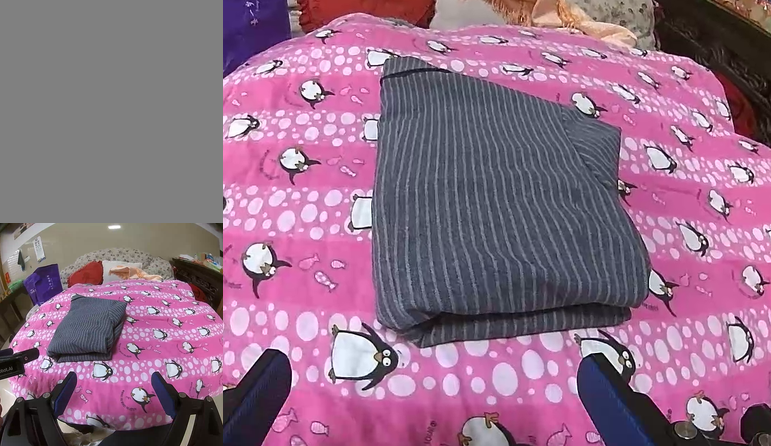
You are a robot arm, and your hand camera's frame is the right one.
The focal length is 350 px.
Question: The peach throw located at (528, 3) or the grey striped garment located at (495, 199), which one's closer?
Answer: The grey striped garment.

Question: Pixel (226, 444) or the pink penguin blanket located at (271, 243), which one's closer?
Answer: Pixel (226, 444).

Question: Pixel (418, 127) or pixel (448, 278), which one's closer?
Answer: Pixel (448, 278).

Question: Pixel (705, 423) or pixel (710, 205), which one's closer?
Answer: Pixel (705, 423).

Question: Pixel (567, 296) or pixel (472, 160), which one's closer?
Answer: Pixel (567, 296).

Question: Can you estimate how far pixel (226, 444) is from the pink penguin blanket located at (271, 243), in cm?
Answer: 25.9 centimeters.

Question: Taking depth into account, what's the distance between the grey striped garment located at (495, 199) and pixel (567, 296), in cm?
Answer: 9.4 centimeters.

